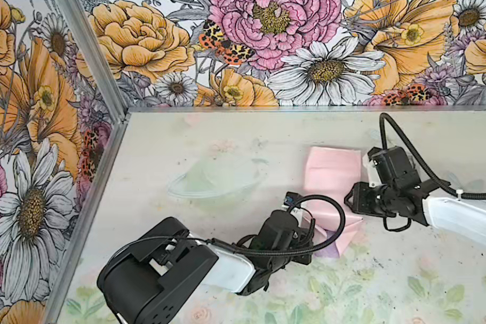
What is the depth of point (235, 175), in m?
1.090
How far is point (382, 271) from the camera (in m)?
0.916
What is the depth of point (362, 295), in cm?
87.8
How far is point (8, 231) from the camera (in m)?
0.795
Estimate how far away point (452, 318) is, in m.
0.849
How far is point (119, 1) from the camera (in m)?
1.015
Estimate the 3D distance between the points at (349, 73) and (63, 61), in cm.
75.7
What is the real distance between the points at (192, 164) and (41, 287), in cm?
44.5
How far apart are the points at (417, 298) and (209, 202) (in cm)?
54.5
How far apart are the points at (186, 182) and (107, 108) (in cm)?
38.1
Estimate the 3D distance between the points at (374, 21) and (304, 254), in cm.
62.3
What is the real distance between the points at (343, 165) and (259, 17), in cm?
44.0
